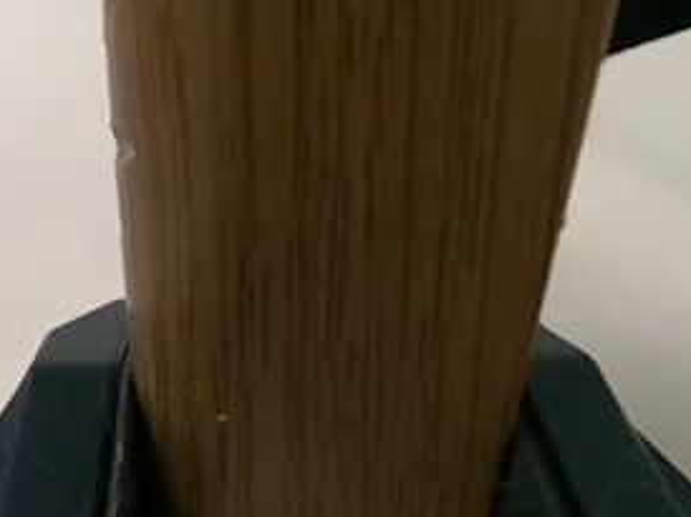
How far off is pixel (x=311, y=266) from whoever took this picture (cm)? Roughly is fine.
6 cm
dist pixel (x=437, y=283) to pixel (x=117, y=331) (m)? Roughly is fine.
0.03 m
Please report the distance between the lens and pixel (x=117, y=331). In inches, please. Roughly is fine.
3 in
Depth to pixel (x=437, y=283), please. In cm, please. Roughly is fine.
6 cm
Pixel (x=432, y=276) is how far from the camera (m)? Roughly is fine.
0.06 m
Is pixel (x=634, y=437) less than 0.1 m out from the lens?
Yes
